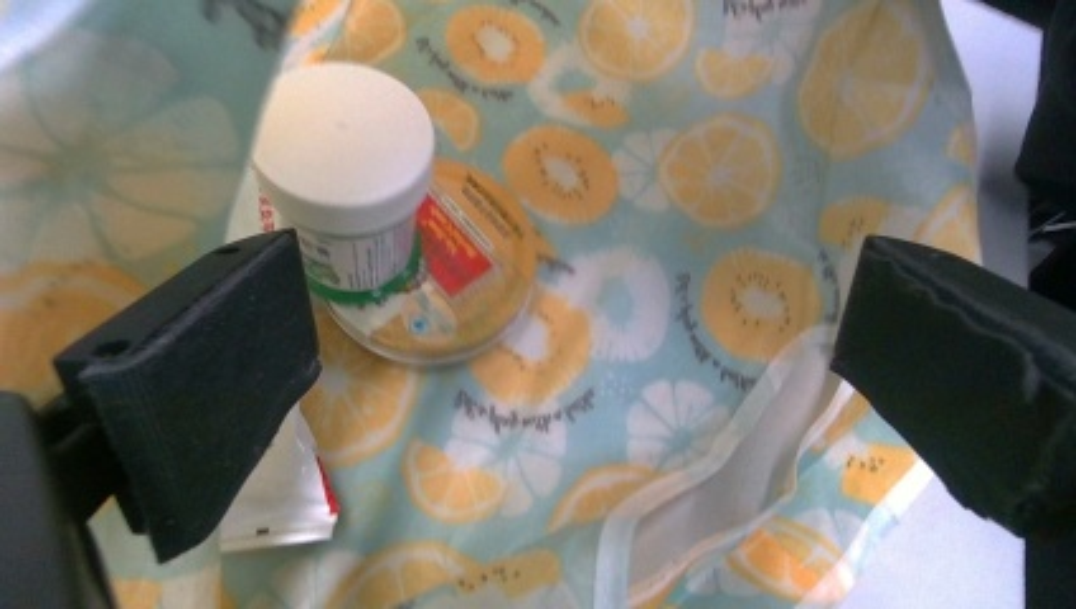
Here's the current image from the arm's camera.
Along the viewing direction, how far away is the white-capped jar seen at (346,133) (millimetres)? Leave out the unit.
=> 125
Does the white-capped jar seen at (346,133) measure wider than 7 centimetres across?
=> No
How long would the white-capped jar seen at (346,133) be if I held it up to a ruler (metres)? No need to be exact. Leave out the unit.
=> 0.06
